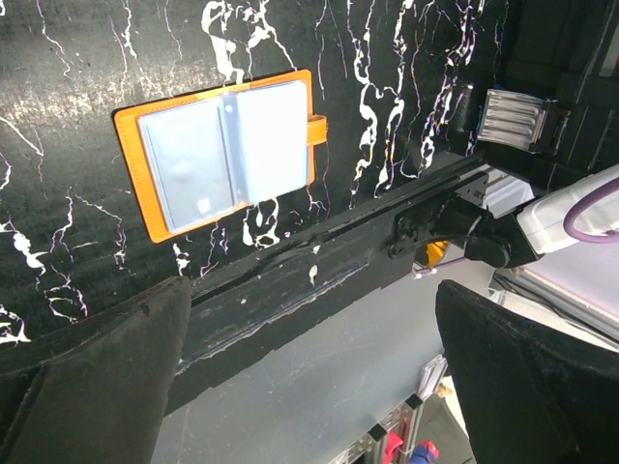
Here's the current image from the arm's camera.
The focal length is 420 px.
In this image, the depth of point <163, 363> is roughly 0.125 metres.
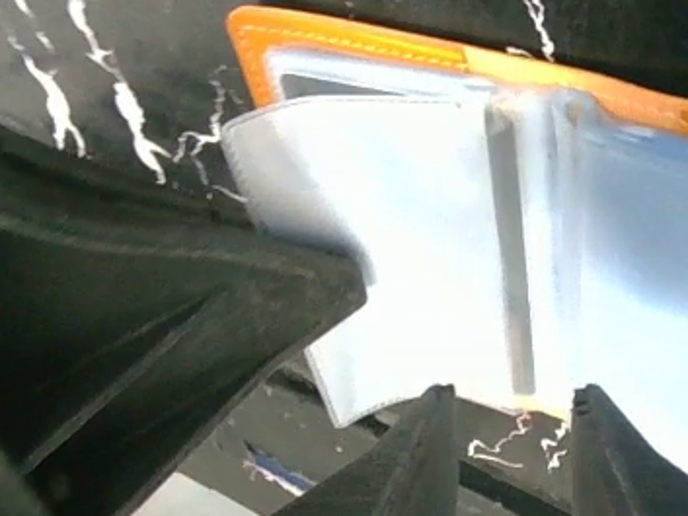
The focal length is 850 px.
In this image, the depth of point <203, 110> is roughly 0.228 metres.
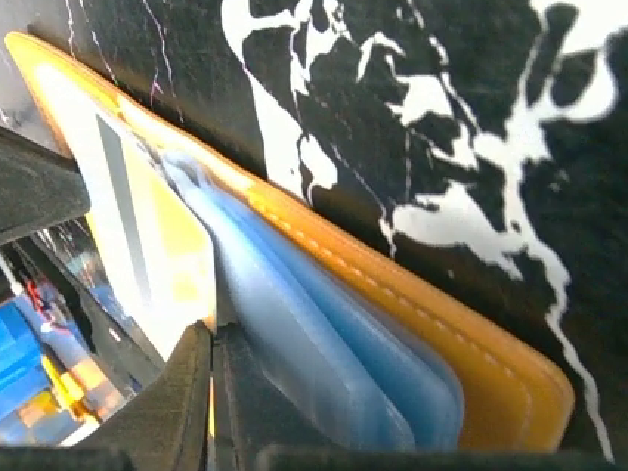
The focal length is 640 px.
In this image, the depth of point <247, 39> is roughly 0.092 metres.
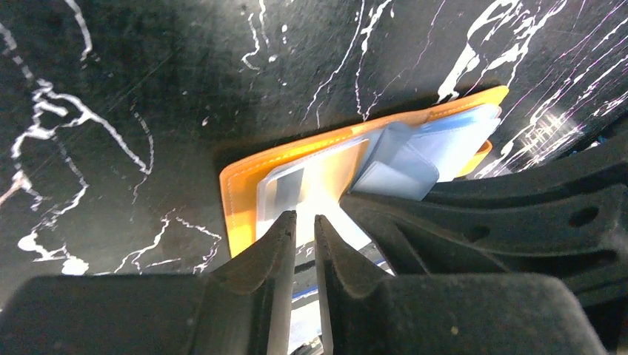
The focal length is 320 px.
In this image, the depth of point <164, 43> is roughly 0.076 metres.
